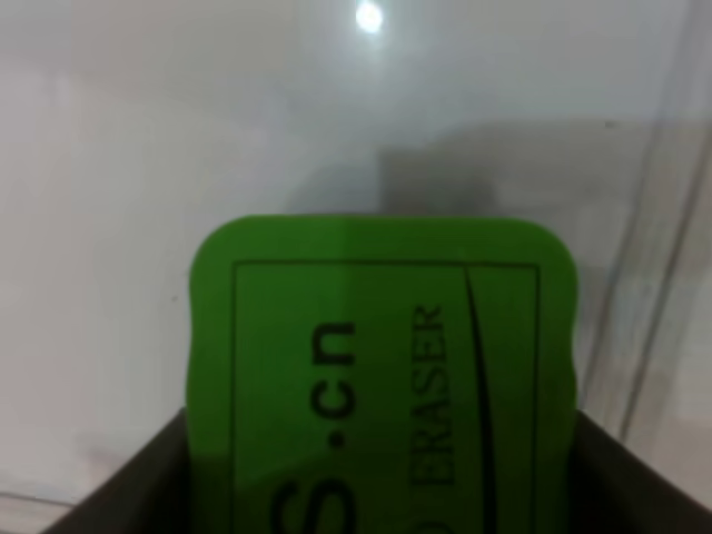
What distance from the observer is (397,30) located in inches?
5.47

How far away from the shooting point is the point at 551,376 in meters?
0.095

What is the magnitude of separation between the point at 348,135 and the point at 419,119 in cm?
1.6

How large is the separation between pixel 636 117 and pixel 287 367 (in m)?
0.096

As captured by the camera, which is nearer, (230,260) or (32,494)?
(230,260)

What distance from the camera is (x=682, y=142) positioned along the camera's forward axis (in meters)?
0.146

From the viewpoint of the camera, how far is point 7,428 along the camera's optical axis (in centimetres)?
17.1

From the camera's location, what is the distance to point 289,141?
0.147 meters

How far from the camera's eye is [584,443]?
9.9 centimetres

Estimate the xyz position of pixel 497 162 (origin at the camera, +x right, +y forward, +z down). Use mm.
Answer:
(30, 147, -23)

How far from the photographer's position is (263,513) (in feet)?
0.308

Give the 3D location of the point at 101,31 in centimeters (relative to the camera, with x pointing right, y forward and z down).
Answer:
(-5.3, 14.0, -4.8)

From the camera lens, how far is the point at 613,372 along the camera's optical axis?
0.163 meters

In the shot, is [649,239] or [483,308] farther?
[649,239]

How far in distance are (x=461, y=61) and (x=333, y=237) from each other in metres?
0.065

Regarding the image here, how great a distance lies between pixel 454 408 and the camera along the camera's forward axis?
9.5 cm

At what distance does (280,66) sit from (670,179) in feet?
0.286

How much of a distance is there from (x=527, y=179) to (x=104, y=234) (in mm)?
96

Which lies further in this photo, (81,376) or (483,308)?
(81,376)

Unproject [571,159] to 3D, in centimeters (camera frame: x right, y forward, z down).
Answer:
(4.6, 14.6, -2.3)

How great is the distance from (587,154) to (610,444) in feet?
0.229
